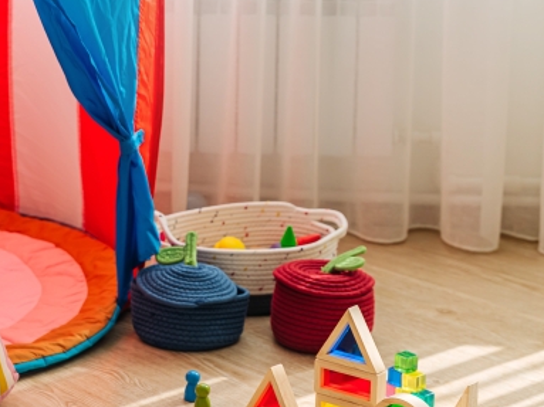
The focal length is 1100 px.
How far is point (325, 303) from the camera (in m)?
2.428
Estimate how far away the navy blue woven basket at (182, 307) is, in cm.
244.5
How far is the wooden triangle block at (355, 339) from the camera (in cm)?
202.5
